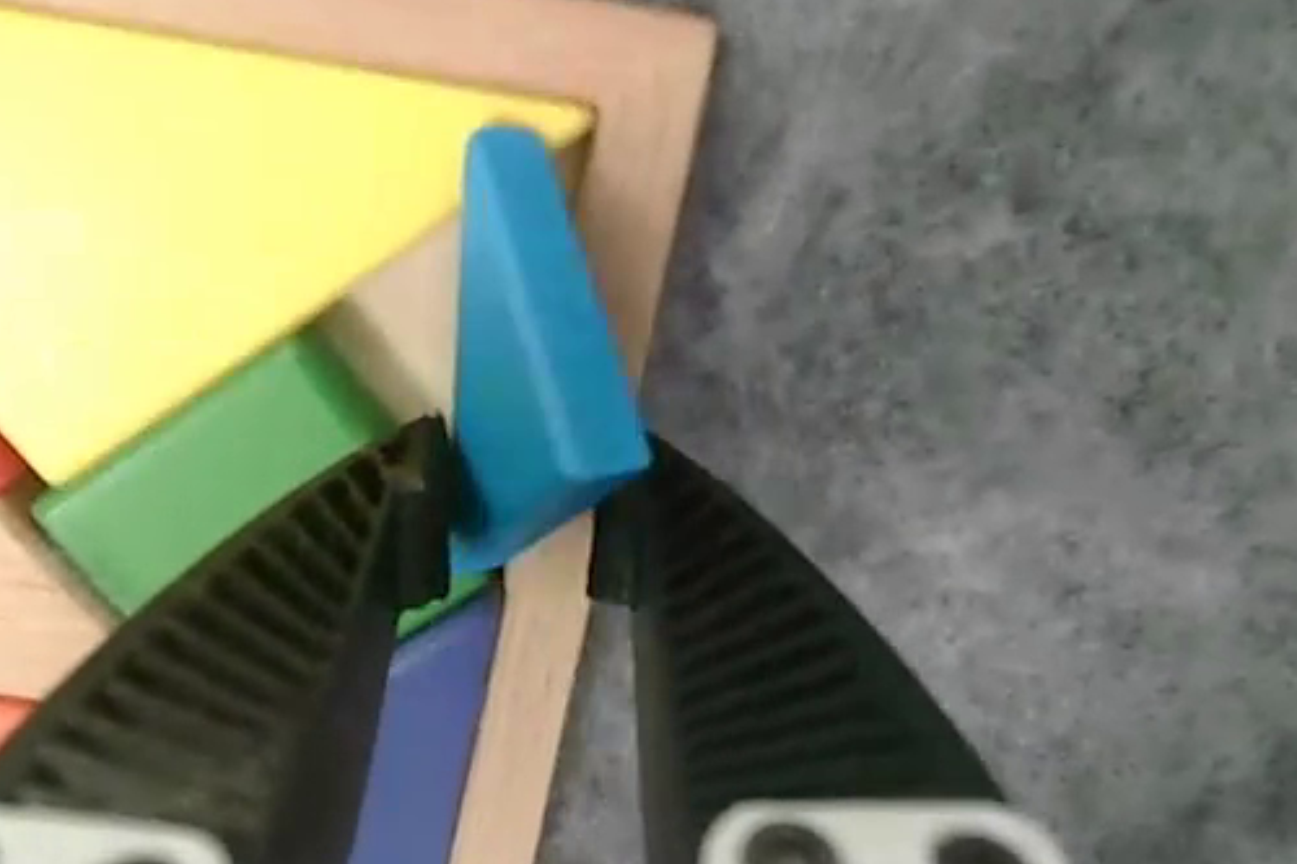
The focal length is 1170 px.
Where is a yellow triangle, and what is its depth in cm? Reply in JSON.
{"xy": [94, 214], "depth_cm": 11.7}
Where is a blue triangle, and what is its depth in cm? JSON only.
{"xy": [533, 297], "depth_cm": 10.0}
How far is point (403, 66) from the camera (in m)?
0.113
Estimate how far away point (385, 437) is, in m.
0.119
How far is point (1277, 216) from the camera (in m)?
0.124
